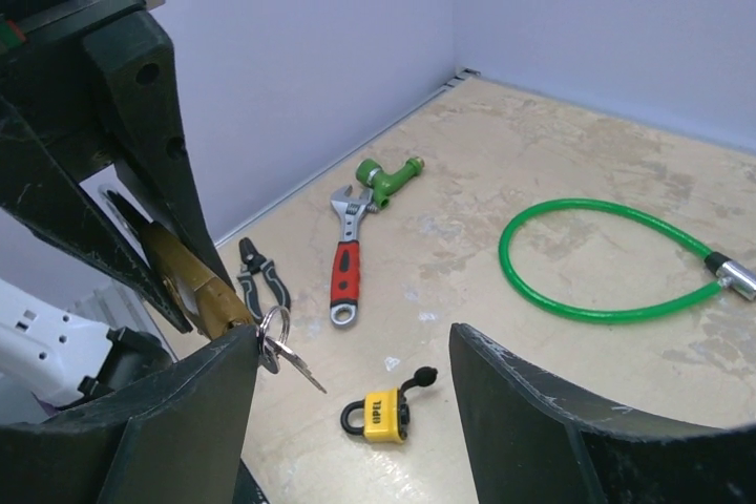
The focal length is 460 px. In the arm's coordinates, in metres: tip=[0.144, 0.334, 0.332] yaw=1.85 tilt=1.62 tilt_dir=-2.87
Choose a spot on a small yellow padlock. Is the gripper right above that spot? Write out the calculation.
Small yellow padlock: pixel (383, 404)
Going straight down, the gripper lands: below the image
Error right in the image ≈ -0.042 m
Error up in the image ≈ 0.131 m
Image right, in the arm's axes = (cos(yaw), sin(yaw)) = (cos(1.85), sin(1.85)) = (-0.276, 0.961)
Image up, in the arm's axes = (-sin(yaw), cos(yaw)) = (-0.961, -0.276)
Move = error right × image right + error up × image up = -0.042 × (-0.276, 0.961) + 0.131 × (-0.961, -0.276) = (-0.114, -0.077) m
Target = tip + move = (0.144, 0.334) + (-0.114, -0.077) = (0.030, 0.257) m
Length of the move = √((-0.114)² + (-0.077)²) = 0.138 m
Lined up (within 0.02 m)? 0.138 ≥ 0.02, so no
